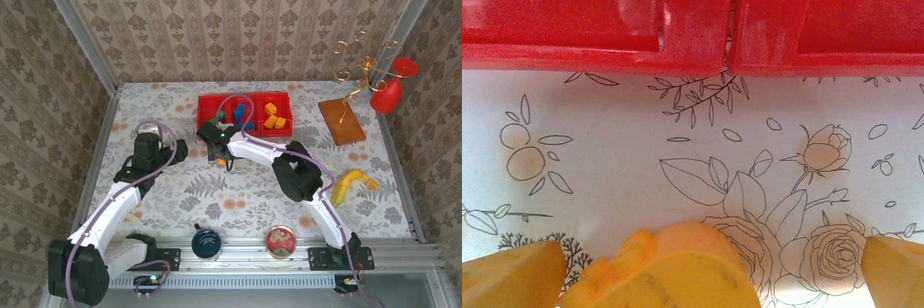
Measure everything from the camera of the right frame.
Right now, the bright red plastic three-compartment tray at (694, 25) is seven centimetres from the gripper tips.
